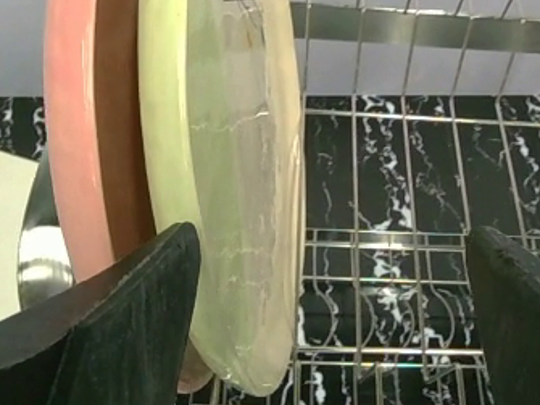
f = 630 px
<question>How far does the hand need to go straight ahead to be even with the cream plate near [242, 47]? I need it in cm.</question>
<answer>Around 10.7 centimetres to go.</answer>
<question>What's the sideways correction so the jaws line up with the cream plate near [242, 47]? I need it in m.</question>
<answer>My estimate is 0.039 metres to the left.</answer>
